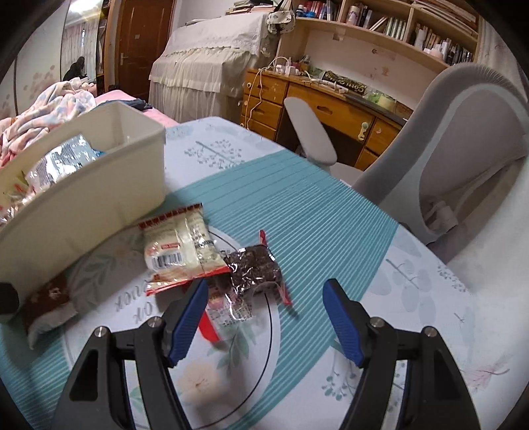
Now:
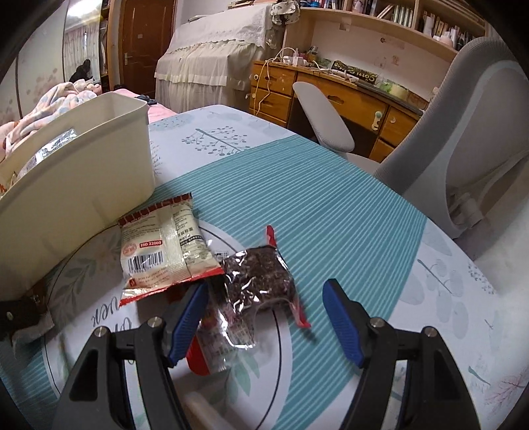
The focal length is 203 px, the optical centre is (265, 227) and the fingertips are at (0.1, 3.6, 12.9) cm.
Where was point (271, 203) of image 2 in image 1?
[263, 211]
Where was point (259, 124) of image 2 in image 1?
[252, 138]
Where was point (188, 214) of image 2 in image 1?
[200, 221]
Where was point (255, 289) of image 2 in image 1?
[252, 276]
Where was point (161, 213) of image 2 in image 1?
[177, 220]
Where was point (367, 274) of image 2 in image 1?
[340, 269]
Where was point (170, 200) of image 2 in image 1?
[184, 209]
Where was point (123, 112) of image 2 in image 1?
[143, 134]
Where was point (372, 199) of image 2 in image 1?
[348, 208]
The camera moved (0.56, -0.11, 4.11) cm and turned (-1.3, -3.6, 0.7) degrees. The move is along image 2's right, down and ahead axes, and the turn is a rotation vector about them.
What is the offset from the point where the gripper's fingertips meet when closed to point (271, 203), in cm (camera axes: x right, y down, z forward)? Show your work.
In image 1: (263, 211)
Lens distortion: small
Corrected for the turn = (263, 211) rotated by (1.3, 3.6, -0.7) degrees = (276, 206)
Shift in x = 276 - 271 = 5 px, too small to triangulate
Estimated depth ~ 17.7 cm
Right of the camera = (x - centre x) * depth / focal length = (271 - 265) * 17.7 / 203 = 0.5 cm
Down from the camera = (y - centre y) * depth / focal length = (203 - 227) * 17.7 / 203 = -2.1 cm
From the fingertips = (right, down, depth) - fingertips = (0.5, -2.1, 17.7) - (0.1, 3.6, 12.9) = (0.4, -5.7, 4.8) cm
If I closed now, would that point be between the fingertips? no
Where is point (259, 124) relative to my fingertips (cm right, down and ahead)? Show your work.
In image 1: (252, 138)
Lens distortion: small
Corrected for the turn = (252, 138) rotated by (1.3, 3.6, -0.7) degrees = (264, 133)
Shift in y = 133 - 124 = 9 px, too small to triangulate
Estimated depth ~ 29.6 cm
Right of the camera ~ -1.1 cm
Down from the camera ~ -16.7 cm
From the fingertips = (right, down, depth) - fingertips = (-1.1, -16.7, 29.6) - (0.1, 3.6, 12.9) = (-1.2, -20.3, 16.7) cm
If I closed now, would that point be between the fingertips? no
